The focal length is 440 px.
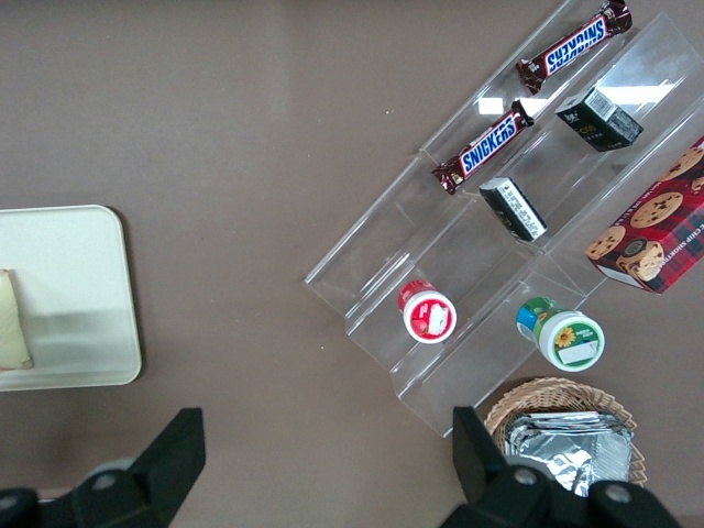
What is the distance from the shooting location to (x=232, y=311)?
62.2 centimetres

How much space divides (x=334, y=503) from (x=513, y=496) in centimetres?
66.3

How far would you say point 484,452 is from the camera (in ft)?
0.364

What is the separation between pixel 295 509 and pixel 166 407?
250 mm

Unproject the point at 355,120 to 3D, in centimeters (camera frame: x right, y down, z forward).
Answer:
(-0.4, -18.5, 57.6)

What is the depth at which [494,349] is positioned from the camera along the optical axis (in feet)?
1.786

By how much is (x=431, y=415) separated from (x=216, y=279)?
0.344m

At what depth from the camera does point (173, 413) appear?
25.68 inches

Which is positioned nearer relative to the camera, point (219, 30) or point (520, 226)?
point (520, 226)

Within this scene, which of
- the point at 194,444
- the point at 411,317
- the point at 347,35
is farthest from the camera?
the point at 347,35

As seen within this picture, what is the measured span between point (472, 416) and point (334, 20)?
0.556m

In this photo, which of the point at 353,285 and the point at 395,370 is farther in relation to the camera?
the point at 353,285

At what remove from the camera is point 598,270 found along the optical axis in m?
0.496

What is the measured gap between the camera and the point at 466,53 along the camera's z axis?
56.2 centimetres

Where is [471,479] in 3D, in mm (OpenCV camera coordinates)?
(30, 59, 118)

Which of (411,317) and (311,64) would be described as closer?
(411,317)

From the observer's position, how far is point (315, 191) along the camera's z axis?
0.593m

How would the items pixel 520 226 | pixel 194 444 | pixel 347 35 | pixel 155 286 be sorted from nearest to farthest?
1. pixel 194 444
2. pixel 520 226
3. pixel 347 35
4. pixel 155 286

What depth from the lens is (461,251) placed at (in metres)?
0.599

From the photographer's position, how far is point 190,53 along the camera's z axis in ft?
1.853

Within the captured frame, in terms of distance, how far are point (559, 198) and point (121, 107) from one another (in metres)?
0.590

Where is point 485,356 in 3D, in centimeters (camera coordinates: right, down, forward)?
(15.8, 12.0, 54.3)
